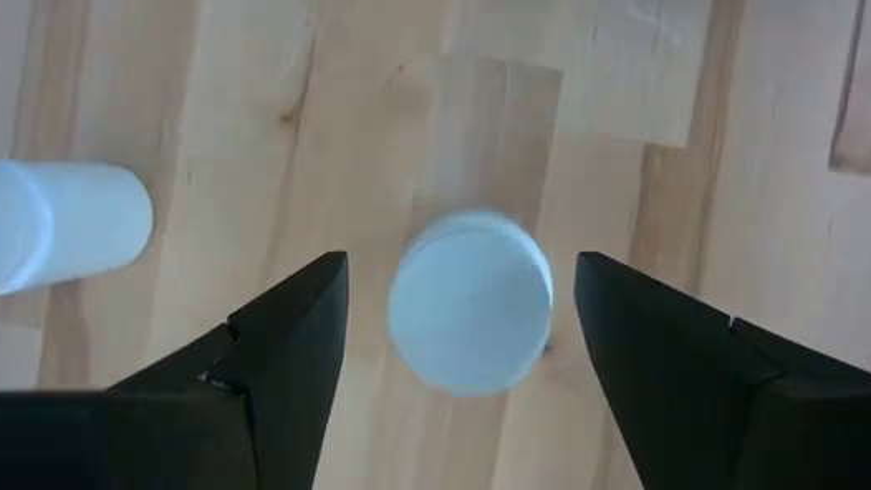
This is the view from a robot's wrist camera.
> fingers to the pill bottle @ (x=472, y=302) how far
0.010 m.
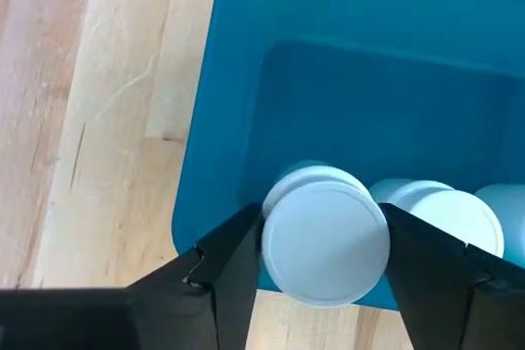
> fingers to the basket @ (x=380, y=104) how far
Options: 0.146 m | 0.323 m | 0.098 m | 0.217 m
0.098 m
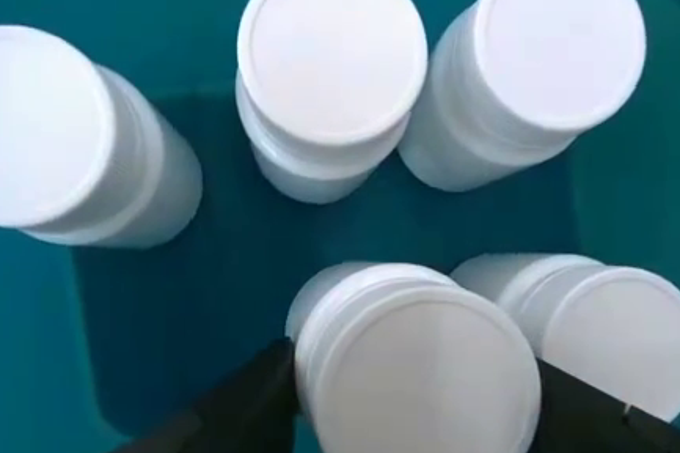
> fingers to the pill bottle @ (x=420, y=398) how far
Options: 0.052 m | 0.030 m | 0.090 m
0.030 m
